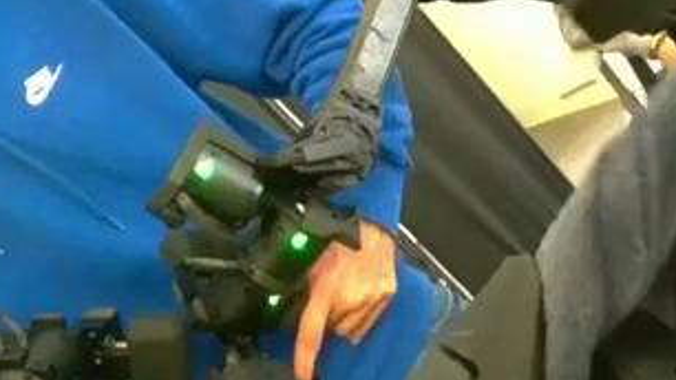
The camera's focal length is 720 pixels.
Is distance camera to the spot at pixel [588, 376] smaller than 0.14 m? yes
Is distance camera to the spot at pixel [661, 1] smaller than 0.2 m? yes
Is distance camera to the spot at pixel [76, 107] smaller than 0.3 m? no
